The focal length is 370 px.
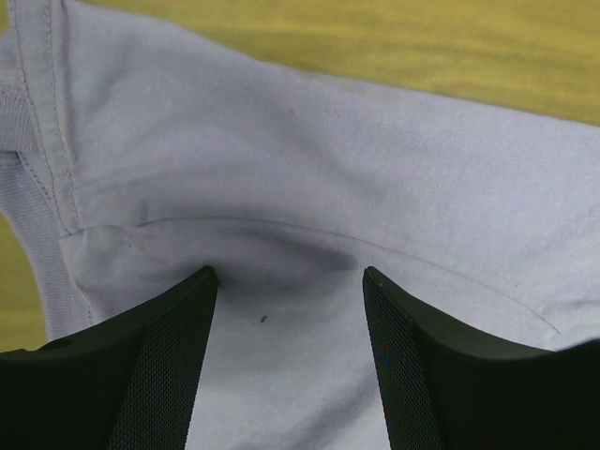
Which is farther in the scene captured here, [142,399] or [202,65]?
[202,65]

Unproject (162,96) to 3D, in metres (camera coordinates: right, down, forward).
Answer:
(-0.051, -0.049, 0.132)

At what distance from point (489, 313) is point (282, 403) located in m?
0.115

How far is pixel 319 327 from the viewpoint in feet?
0.561

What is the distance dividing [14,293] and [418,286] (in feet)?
0.560

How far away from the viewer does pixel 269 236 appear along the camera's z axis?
15.2 centimetres

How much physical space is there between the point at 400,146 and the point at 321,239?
0.052m

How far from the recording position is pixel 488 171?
6.54 inches

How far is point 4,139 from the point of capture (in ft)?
0.414

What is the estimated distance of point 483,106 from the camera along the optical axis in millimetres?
157

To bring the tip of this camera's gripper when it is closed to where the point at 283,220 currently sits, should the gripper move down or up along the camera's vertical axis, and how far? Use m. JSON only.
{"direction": "up", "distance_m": 0.020}

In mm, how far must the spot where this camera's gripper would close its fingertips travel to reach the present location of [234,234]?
26

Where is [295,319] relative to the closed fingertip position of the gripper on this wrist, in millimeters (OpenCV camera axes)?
(3, 24, 18)

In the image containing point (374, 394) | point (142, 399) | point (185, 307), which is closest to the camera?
point (142, 399)

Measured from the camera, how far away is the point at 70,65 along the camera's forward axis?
0.124 m

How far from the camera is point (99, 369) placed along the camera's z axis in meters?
0.067

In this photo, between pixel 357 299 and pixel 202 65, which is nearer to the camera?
pixel 202 65

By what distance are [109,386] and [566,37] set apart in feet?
0.680

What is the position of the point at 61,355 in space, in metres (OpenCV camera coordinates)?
(-0.041, 0.021, 0.062)

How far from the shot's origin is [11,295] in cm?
14.0

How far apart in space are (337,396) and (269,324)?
0.055 metres

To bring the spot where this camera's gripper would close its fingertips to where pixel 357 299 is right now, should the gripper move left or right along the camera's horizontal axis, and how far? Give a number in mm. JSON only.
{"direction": "right", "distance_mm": 31}

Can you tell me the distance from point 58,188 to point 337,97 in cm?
11.1

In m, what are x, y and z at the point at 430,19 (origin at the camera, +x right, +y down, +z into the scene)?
(0.051, -0.083, 0.143)

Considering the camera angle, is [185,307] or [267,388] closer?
[185,307]

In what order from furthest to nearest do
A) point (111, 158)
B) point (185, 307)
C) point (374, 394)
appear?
point (374, 394) → point (111, 158) → point (185, 307)

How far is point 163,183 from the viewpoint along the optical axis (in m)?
0.139
